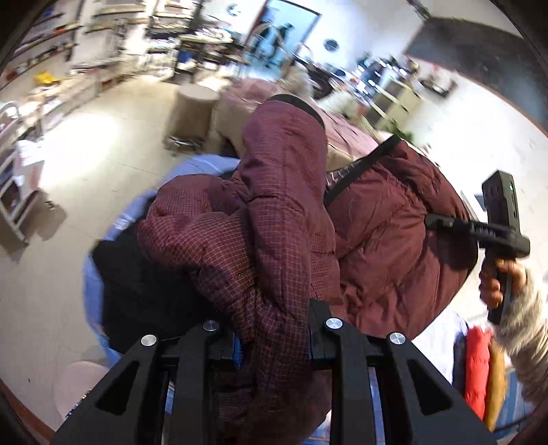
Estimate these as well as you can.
Query: quick q: the spot at pixel (279, 239) under 5 cm from the cam? Answer yes or no.
Result: no
Query: Find the depth of the spot at pixel (113, 130). I need it in cm. No need to be exact. Just the number.
Result: 133
Query: please estimate depth for the spot at pixel (269, 376)
I need it in cm. No need to be exact. Just the number.
Result: 7
Query: Please compare the spot at pixel (337, 347) and the spot at pixel (143, 186) and say which is nearer to the camera.
Result: spot at pixel (337, 347)
Query: How far is the spot at pixel (279, 239) away from the spot at pixel (143, 186) in cm? No need to be exact. Just the number.
Result: 141
Query: If I'm looking through this camera, how far away is the spot at pixel (254, 208) in cm? No need to be exact. Just the number.
Result: 9
Query: Quick one: depth of the spot at pixel (215, 266) in cm? No need to be exact. Just the number.
Result: 8
